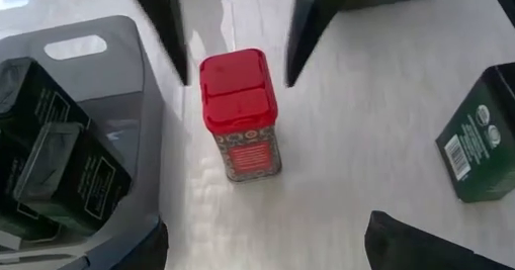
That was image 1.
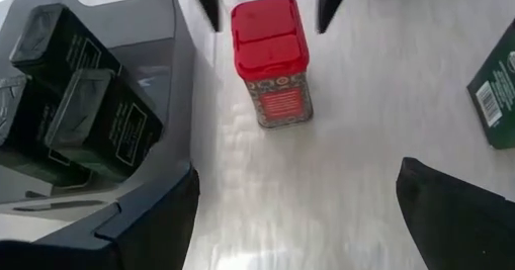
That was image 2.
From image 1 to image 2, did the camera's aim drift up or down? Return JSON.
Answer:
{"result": "down"}
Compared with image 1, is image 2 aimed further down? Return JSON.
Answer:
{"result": "yes"}
